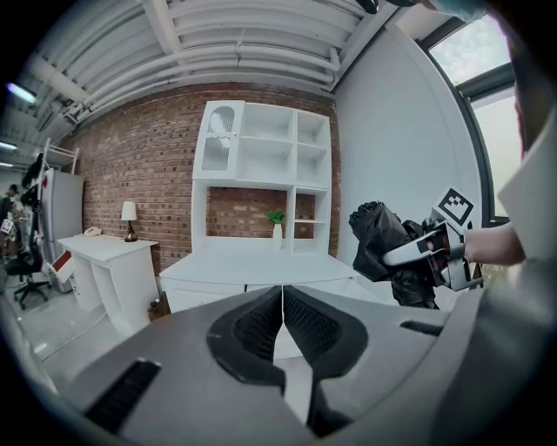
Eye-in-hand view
(1) how far away is the surface at [350, 290] from the camera in this shot
Give it in inches. Round it. Digits only.
Solution: 22
(2) Where along the depth axis is the umbrella seen at [388, 249], counting from the camera, in inches? Round it. Digits only.
Solution: 7
(3) how much farther is the surface at [273, 165] compared to the surface at [379, 272]
Give it in inches. Round it. Digits only.
Solution: 38
(4) How far do you reckon the umbrella seen at [388, 249] is from the surface at [273, 165], in inches? Round it. Digits only.
Solution: 44
(5) Which is closer: the surface at [395, 243], the surface at [314, 228]?
Solution: surface at [395, 243]
(6) Depth reading at the surface at [189, 167], in inches? Round it. Digits only.
Solution: 42
